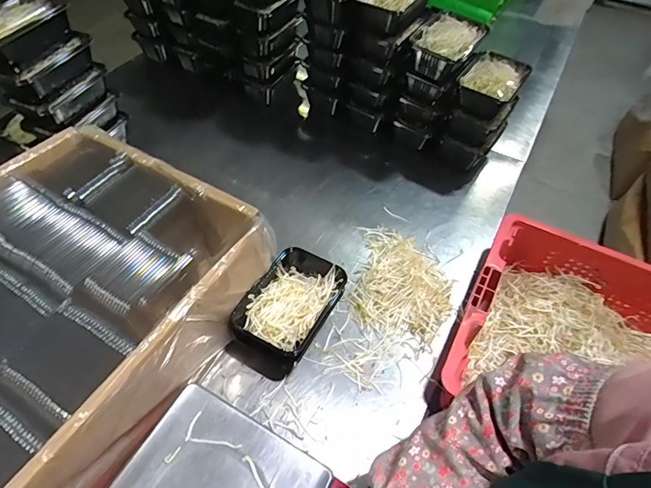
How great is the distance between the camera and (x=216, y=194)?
609 millimetres

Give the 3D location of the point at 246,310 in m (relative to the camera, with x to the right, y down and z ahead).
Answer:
(-0.122, 0.102, 0.623)

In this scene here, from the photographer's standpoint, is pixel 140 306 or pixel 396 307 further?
pixel 396 307

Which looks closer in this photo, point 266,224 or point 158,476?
point 158,476

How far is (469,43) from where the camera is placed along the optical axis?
31.96 inches

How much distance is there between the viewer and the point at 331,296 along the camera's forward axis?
2.122ft

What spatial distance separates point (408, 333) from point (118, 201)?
69.1cm

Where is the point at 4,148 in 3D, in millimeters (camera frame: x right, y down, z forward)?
(-706, -209, 888)

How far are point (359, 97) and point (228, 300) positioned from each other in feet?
2.003

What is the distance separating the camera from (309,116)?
107.7 cm

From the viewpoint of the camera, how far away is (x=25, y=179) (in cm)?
63.5

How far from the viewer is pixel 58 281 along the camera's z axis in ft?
1.755

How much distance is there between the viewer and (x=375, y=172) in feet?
3.436

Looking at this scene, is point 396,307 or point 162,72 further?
point 162,72

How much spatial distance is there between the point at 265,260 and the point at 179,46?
799 mm

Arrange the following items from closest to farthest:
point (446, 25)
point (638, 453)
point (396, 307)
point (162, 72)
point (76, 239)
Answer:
point (638, 453) < point (76, 239) < point (396, 307) < point (446, 25) < point (162, 72)

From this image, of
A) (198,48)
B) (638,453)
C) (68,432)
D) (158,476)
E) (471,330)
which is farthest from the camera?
(198,48)

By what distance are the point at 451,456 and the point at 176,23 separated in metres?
1.136

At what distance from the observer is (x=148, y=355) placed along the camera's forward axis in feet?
1.534

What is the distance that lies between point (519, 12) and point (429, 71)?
892 mm

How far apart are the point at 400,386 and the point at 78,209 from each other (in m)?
0.573

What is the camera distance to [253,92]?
104.9cm

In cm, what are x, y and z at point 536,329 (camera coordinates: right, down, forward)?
(39.5, 15.9, 75.4)
